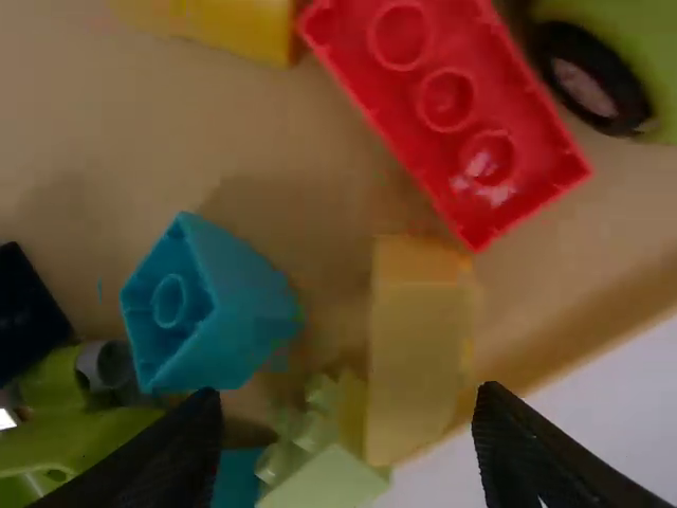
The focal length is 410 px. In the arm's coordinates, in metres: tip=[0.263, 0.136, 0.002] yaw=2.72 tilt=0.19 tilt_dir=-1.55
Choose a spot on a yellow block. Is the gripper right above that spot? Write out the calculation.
Yellow block: pixel (418, 343)
Going straight down, the gripper lands at: (357, 345)
Error right in the picture ≈ 0.015 m
Error up in the picture ≈ 0.016 m
Picture right, in the arm's axes = (cos(yaw), sin(yaw)) = (cos(2.72), sin(2.72)) = (-0.912, 0.409)
Picture up, in the arm's axes = (-sin(yaw), cos(yaw)) = (-0.409, -0.912)
Move = error right * picture right + error up * picture up = 0.015 * (-0.912, 0.409) + 0.016 * (-0.409, -0.912) = (-0.020, -0.008) m
Goal = tip + move = (0.263, 0.136) + (-0.020, -0.008) = (0.243, 0.128) m
Length of the move = sqrt((-0.020)^2 + (-0.008)^2) = 0.022 m
Lined up (within 0.02 m)? 0.022 >= 0.02, so no
